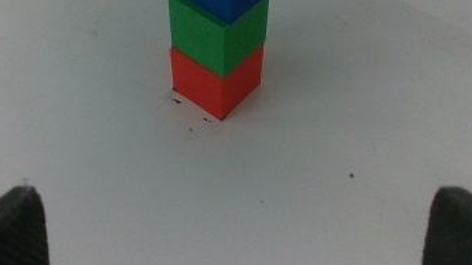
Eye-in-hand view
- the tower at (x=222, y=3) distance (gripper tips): 28 cm
